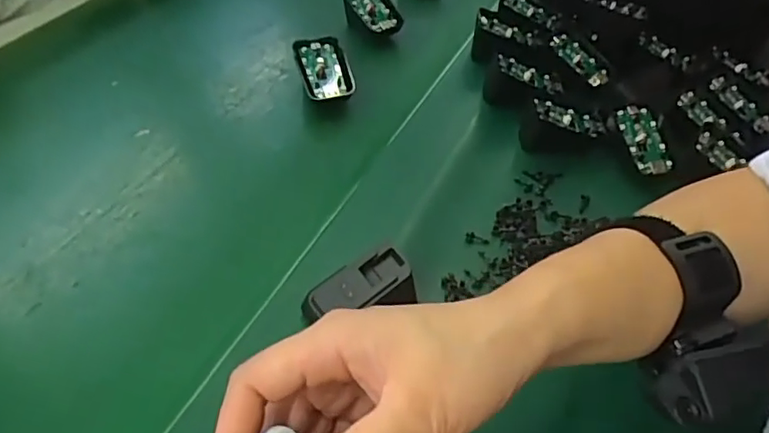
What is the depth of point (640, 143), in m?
0.48
